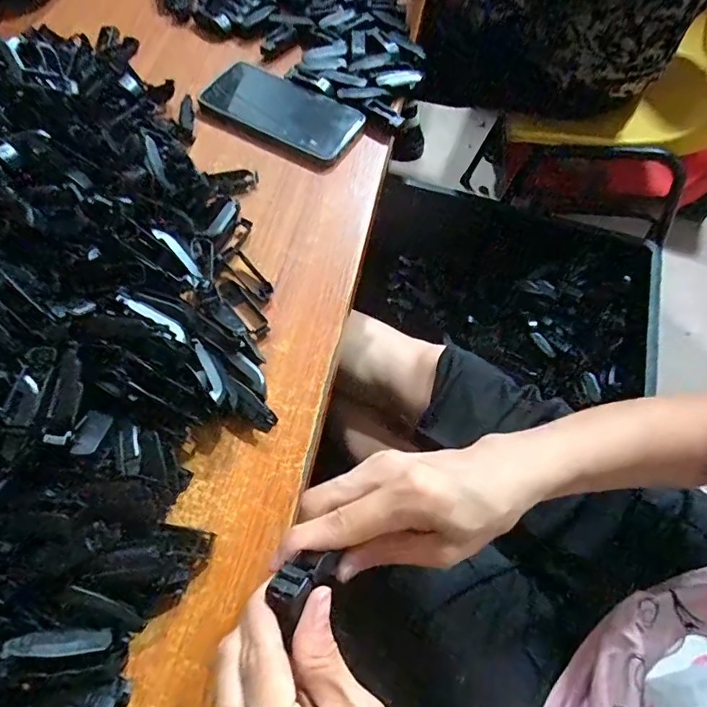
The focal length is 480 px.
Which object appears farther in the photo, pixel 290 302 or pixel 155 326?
pixel 290 302

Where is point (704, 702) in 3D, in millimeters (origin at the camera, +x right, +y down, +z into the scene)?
(178, 177, 242)

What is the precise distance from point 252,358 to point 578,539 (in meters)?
0.330

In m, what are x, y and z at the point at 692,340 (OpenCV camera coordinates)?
(0.845, -0.032, 1.188)

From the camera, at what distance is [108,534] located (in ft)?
0.893

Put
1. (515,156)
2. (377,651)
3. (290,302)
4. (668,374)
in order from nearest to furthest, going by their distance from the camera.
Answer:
(290,302) → (377,651) → (515,156) → (668,374)

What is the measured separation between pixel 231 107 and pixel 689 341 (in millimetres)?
1210

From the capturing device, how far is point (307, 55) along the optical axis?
0.519 meters

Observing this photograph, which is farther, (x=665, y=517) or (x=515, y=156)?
(x=515, y=156)

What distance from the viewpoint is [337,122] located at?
0.473m

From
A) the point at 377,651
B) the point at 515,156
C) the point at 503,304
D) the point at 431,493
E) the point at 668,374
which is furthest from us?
the point at 668,374

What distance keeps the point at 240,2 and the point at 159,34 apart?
102mm

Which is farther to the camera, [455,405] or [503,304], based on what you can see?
[503,304]

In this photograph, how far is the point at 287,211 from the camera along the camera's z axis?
441 mm

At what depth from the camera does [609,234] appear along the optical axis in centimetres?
81.9

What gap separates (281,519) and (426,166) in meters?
1.204

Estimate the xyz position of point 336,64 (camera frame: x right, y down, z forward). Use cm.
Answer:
(-1.8, -30.8, 50.7)

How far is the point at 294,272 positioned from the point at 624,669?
0.379 meters

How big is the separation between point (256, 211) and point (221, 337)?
0.147 meters

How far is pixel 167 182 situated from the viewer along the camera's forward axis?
403 mm

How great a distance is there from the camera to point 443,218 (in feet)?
2.858

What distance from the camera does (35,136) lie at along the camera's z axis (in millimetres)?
397

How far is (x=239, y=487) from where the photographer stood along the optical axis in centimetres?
32.9
